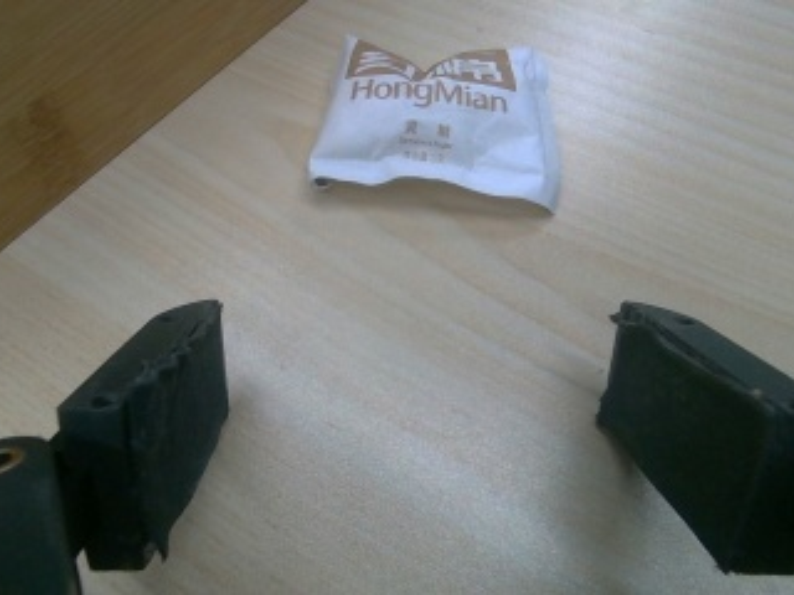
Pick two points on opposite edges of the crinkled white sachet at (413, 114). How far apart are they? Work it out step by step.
True size ≈ 5.6 cm
Edges: (327, 105), (554, 131)
Size in the image = √((554 − 327)² + (131 − 105)²) = 228 px
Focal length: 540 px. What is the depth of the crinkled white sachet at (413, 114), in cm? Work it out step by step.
Distance from the camera = focal length × true size / size in the image = 540 × 5.6 / 228 = 13.3 cm
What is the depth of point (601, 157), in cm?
13.7
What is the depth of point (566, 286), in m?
0.12
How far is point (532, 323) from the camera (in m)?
0.11
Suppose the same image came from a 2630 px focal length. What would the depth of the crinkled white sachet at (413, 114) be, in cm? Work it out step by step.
Distance from the camera = focal length × true size / size in the image = 2630 × 5.6 / 228 = 64.6 cm
